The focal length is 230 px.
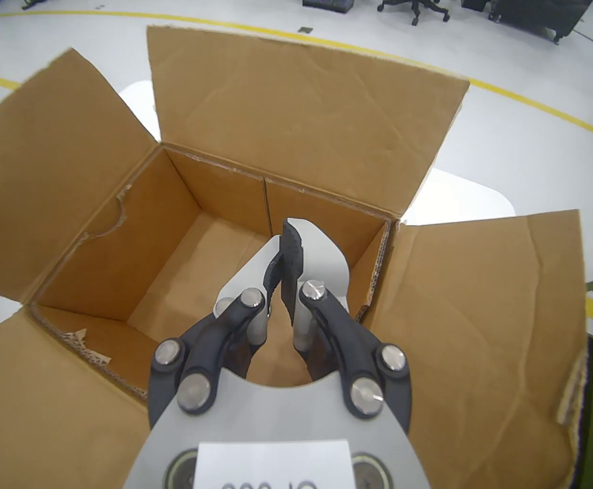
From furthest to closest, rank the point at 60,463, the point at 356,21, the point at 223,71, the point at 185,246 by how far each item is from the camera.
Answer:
the point at 356,21
the point at 185,246
the point at 223,71
the point at 60,463

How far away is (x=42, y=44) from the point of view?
6.201 feet

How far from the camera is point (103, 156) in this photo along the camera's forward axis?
0.226m

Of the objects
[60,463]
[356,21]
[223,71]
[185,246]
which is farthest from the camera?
[356,21]

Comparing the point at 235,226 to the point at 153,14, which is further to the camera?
the point at 153,14

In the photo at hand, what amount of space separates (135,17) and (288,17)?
160.6cm

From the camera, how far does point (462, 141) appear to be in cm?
140.5

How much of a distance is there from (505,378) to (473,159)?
5.377ft

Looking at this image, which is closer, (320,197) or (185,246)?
(320,197)

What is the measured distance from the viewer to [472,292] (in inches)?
6.46

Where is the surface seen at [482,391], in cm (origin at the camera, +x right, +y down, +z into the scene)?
(11.2, 8.9, 13.5)

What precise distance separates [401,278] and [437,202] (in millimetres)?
312

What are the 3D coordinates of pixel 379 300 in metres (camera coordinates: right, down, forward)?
(0.070, 0.050, 0.202)

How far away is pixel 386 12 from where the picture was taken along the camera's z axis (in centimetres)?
211.5

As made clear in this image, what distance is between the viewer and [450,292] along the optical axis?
17.3cm

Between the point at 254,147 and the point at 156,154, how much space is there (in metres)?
0.135

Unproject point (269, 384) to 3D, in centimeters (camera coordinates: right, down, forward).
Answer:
(-4.0, 19.0, 30.5)

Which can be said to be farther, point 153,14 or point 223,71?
point 153,14

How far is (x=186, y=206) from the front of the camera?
0.362 meters

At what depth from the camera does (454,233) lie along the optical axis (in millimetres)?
193

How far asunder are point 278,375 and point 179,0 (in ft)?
11.996

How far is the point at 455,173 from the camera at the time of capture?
51.23 inches

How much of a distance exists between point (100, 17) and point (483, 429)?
13.052 feet
